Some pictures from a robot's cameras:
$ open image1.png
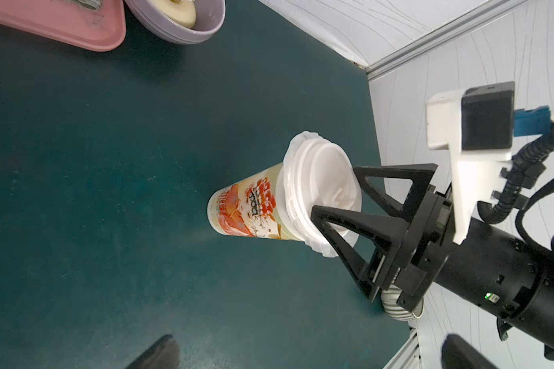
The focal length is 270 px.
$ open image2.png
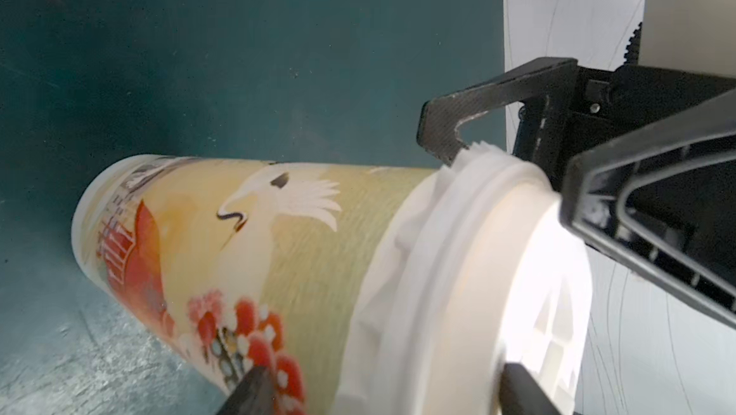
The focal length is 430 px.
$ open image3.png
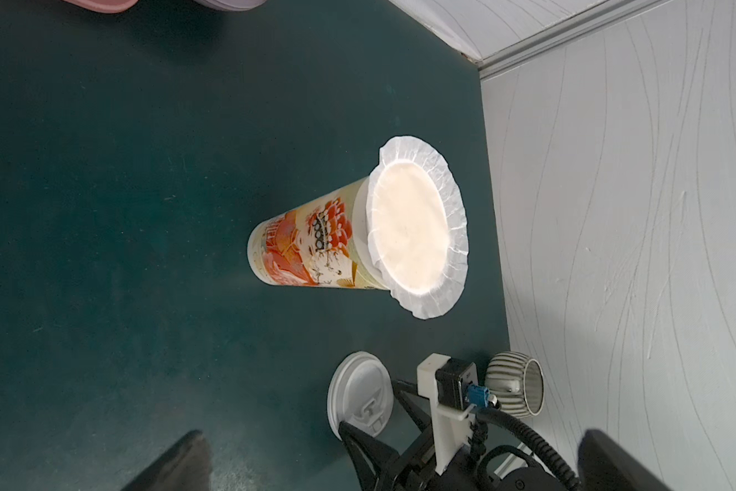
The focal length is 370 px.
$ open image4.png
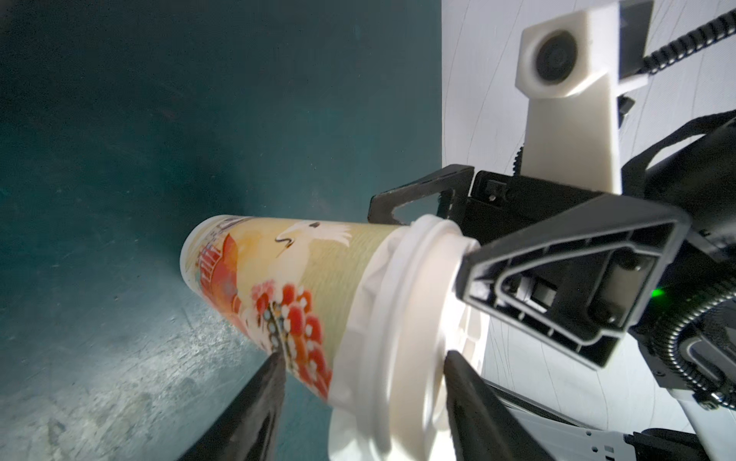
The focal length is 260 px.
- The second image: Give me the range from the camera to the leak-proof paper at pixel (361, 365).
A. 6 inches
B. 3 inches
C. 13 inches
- B.
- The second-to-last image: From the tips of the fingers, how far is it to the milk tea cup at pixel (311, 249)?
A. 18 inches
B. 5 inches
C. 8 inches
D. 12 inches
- C.
